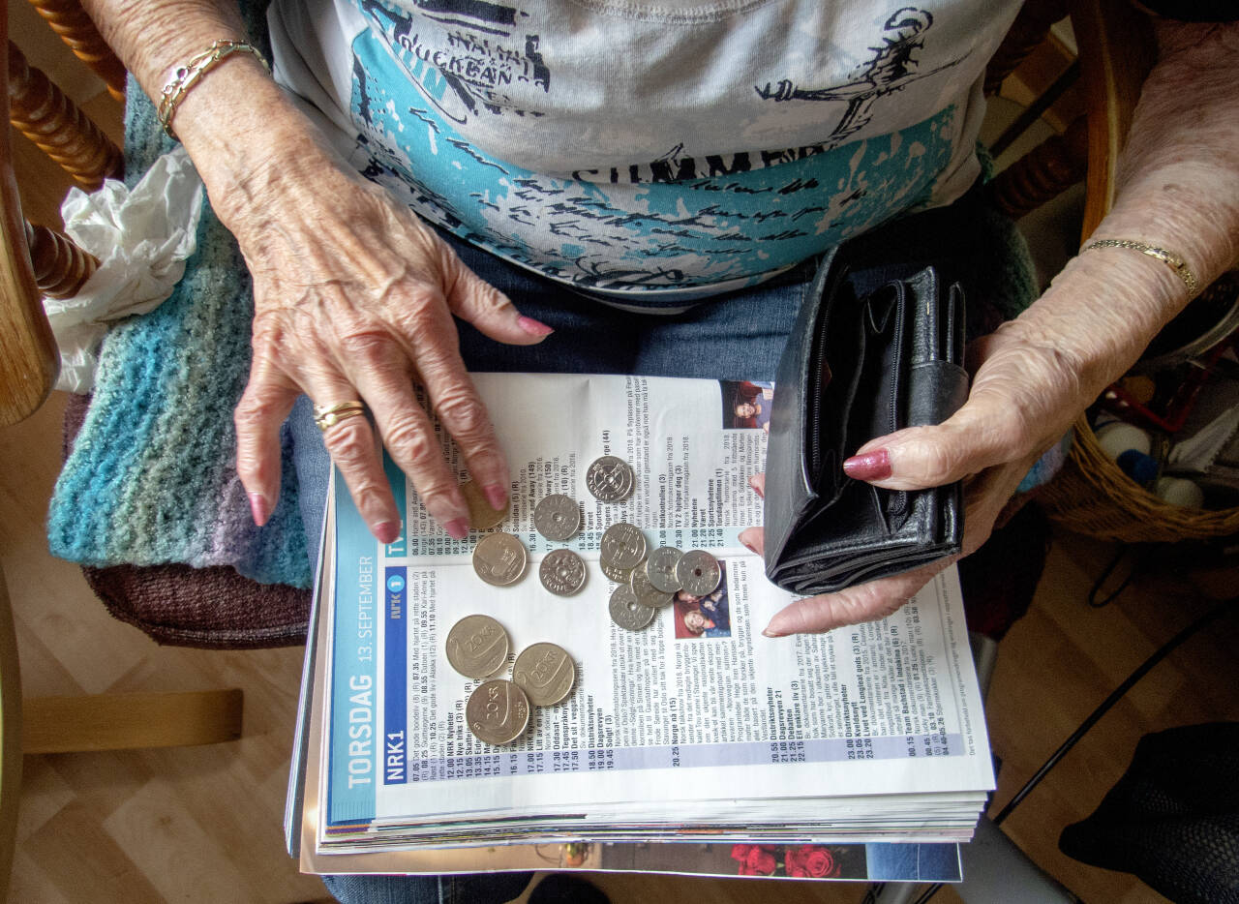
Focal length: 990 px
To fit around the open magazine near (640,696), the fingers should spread 22 centimetres.
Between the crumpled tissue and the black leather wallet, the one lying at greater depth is the crumpled tissue.
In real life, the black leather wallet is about 13 centimetres long.
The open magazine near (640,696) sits 44 centimetres from the camera.
